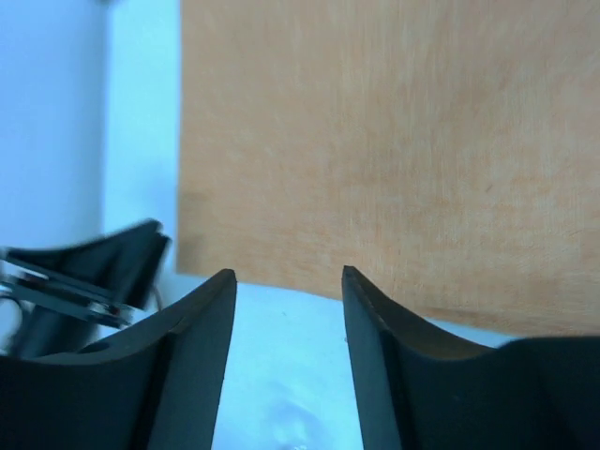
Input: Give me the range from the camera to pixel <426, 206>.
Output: Close to 24 cm.
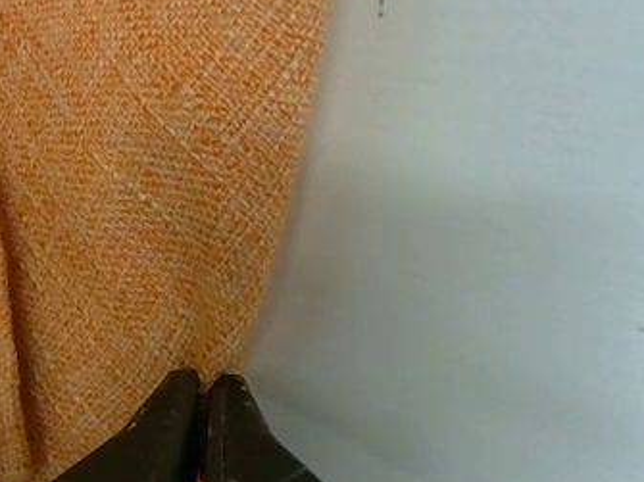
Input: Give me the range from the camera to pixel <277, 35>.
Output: Close to 14 cm.
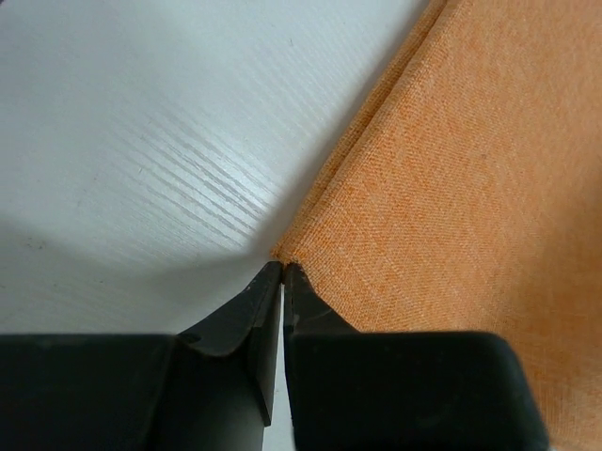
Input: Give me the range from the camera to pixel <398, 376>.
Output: Close to 3 cm.
